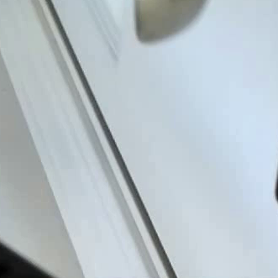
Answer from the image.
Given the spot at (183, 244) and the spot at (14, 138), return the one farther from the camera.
Probably the spot at (14, 138).
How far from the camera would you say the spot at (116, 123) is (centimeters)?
The camera is 47.4 cm from the spot at (116, 123).
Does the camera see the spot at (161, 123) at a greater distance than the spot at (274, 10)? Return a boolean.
True
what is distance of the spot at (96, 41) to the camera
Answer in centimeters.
I'd estimate 48.7 cm.
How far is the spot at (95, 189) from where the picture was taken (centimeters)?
It's about 47.8 cm away.
